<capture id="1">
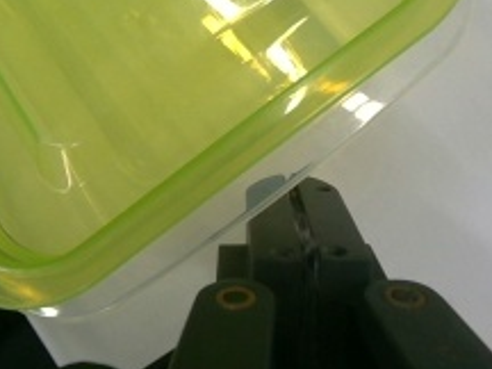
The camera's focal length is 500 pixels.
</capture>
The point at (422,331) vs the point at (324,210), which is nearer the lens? the point at (422,331)
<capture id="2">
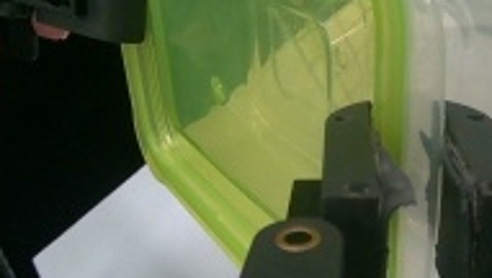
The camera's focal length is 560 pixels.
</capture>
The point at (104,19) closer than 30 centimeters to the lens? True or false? true
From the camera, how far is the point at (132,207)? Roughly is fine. 59 centimeters
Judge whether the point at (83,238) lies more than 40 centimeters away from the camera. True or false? true
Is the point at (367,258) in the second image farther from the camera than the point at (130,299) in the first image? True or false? false
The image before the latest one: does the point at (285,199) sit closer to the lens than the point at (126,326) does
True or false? true
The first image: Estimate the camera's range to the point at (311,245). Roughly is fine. 8 centimeters
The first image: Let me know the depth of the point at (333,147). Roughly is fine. 12 centimeters
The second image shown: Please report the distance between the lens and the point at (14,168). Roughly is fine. 130 centimeters
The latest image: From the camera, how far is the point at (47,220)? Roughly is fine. 139 centimeters
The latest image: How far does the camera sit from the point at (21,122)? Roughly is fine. 127 centimeters
